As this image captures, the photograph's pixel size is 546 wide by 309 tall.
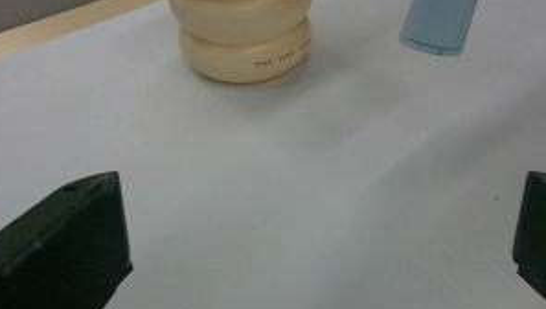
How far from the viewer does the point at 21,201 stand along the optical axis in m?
0.236

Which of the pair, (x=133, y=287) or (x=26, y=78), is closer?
(x=133, y=287)

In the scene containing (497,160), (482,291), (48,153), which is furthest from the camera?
(48,153)

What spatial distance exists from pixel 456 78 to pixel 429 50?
132 mm

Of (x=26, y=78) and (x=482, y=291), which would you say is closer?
(x=482, y=291)

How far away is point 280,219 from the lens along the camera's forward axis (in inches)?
8.57

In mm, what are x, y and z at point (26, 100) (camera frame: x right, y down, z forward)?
(-184, -41, 305)

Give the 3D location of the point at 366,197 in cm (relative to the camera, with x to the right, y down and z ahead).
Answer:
(5.3, 2.5, 22.5)

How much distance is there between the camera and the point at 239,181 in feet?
0.783

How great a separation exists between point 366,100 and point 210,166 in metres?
0.122

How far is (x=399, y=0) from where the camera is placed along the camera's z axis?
39.3 centimetres

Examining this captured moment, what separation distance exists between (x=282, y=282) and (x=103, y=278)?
0.417 ft

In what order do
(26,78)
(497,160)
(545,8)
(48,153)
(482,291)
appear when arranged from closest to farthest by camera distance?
(482,291) → (497,160) → (48,153) → (26,78) → (545,8)

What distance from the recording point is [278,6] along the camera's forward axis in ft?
0.862

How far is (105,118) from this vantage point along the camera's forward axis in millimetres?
286

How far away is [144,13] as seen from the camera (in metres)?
0.396

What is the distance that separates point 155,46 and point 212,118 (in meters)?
0.115

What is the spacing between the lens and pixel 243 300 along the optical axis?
18.7cm

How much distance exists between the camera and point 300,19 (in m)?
0.285

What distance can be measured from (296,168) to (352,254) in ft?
0.215

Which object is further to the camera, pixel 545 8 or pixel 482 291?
pixel 545 8

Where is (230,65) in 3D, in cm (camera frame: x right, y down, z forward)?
(-3.0, -6.3, 28.4)

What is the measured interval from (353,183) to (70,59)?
0.262 meters
